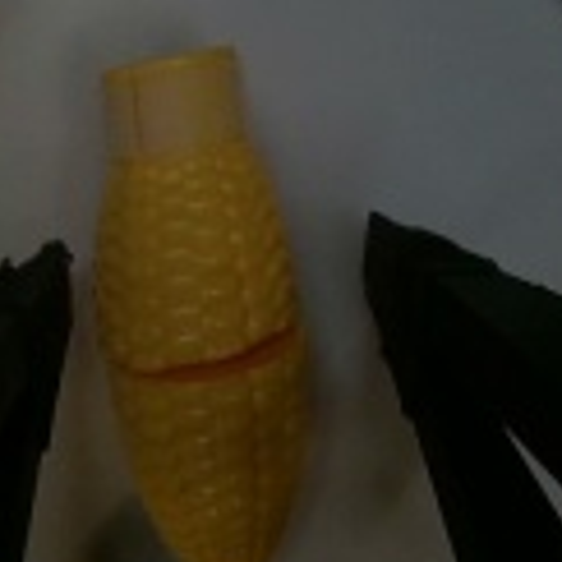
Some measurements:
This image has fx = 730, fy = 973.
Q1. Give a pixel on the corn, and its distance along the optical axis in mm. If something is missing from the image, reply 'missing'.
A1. [204, 384], 128mm

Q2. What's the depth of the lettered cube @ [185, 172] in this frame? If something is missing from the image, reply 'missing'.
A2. missing

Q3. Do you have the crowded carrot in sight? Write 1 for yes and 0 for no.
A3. 0

